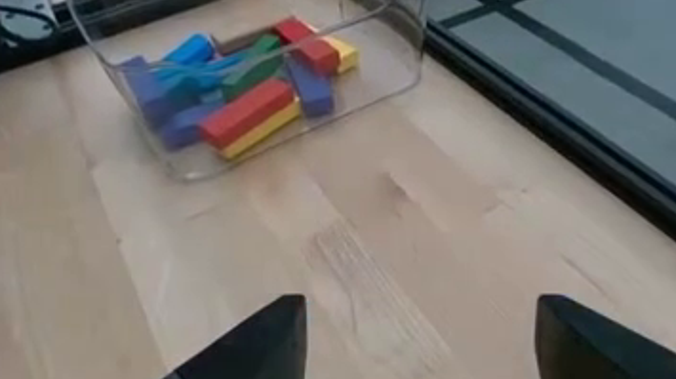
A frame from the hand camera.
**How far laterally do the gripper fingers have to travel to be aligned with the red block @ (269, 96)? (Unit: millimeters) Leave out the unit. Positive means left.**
86

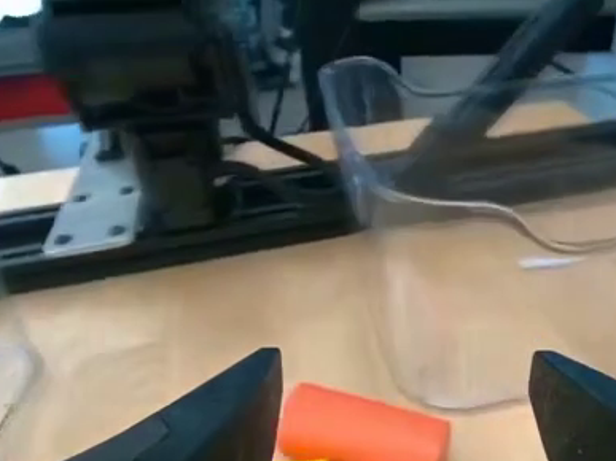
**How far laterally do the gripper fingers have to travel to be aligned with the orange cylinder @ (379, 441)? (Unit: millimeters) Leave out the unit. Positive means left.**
5

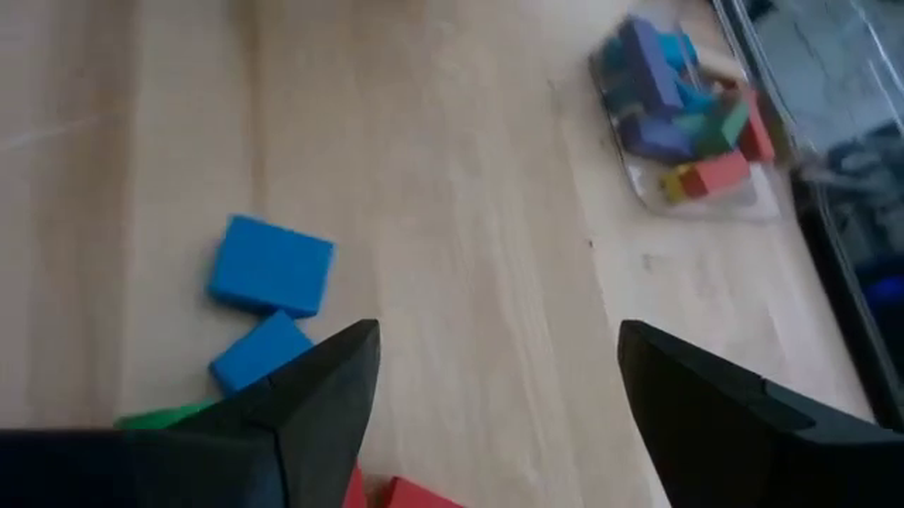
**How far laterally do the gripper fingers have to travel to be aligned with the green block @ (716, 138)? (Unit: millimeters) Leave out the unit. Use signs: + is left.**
-184

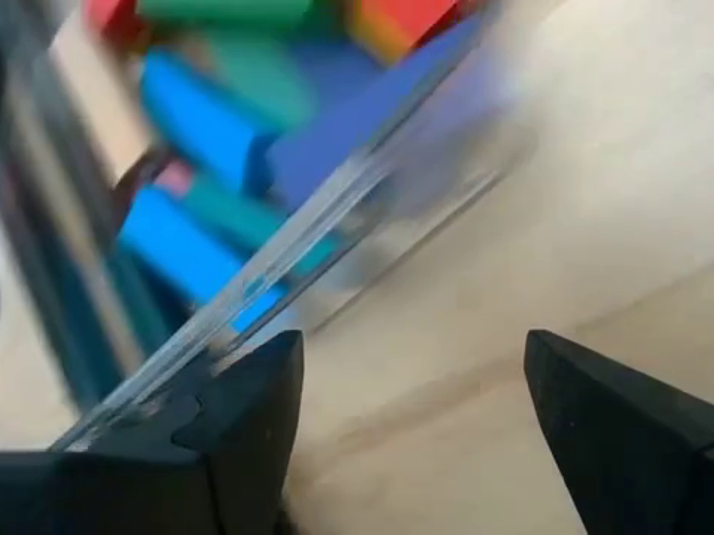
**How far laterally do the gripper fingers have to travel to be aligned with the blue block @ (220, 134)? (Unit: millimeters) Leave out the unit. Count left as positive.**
64

